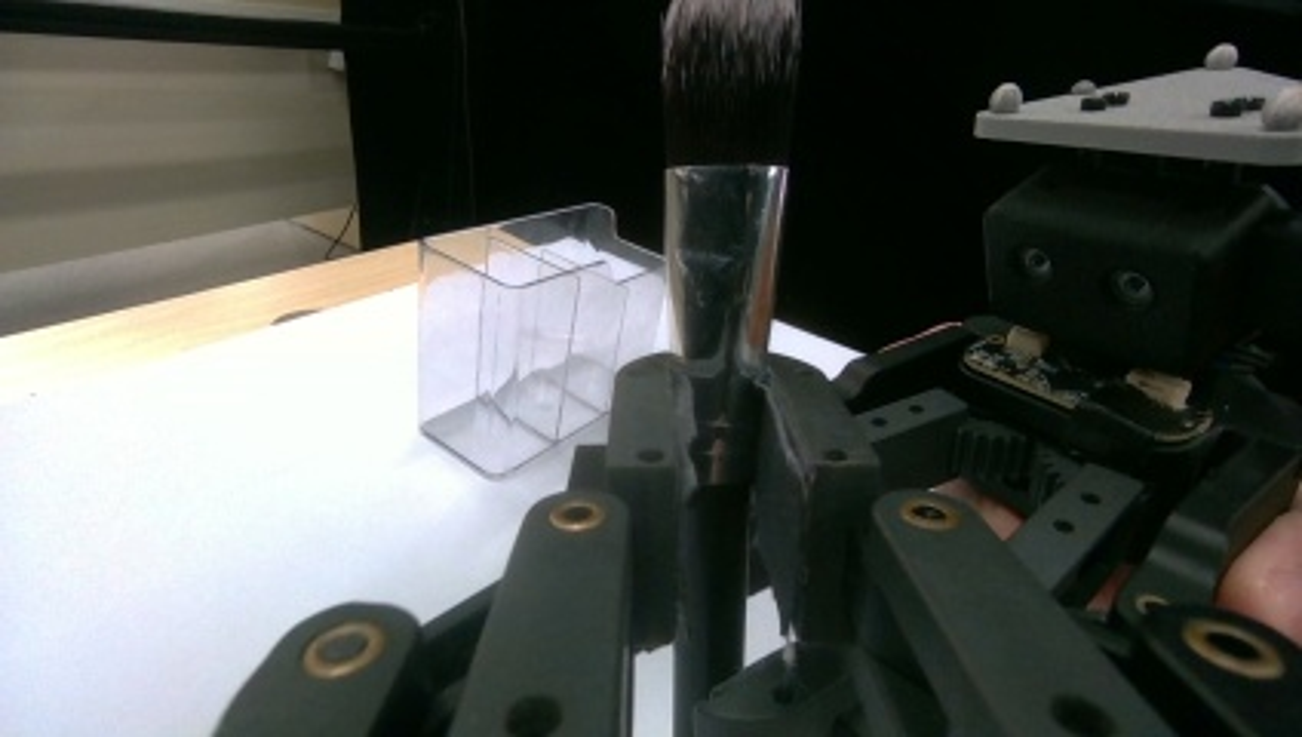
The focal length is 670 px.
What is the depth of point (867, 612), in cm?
7.1
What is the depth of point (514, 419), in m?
0.306
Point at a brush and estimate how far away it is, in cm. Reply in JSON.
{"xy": [729, 38], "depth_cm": 7.5}
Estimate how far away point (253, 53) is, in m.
1.371
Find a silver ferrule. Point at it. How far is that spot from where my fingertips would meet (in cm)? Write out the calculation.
Where the fingertips would meet: pixel (708, 413), depth ≈ 11.4 cm
Silver ferrule: pixel (726, 201), depth ≈ 8.0 cm
Ahead = object depth − fingertip depth = 8.0 − 11.4 = -3.4 cm
Right of the fingertips ≈ -0.1 cm
Down from the fingertips ≈ -2.8 cm
Distance = √(ahead² + right² + down²) = √((-3.4)² + (-0.1)² + (-2.8)²) = 4.4 cm
